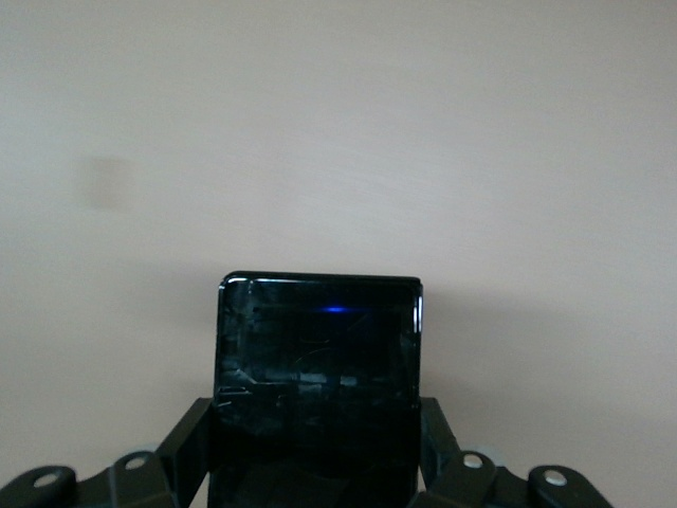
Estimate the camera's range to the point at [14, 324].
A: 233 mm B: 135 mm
A

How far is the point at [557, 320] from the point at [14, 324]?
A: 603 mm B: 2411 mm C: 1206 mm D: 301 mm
D

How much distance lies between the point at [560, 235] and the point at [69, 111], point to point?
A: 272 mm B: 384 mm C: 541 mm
A

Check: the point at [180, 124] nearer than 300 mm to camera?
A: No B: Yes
B

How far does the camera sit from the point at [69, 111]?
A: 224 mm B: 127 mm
A

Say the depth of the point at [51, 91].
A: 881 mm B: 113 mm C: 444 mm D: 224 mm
D

